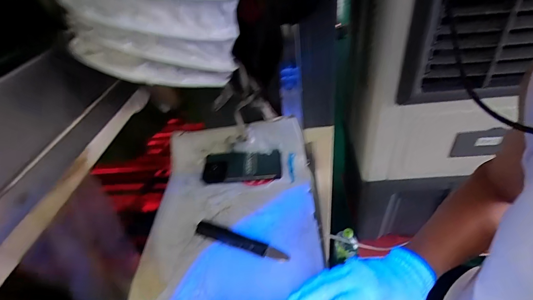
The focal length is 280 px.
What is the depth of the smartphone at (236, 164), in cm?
57.7
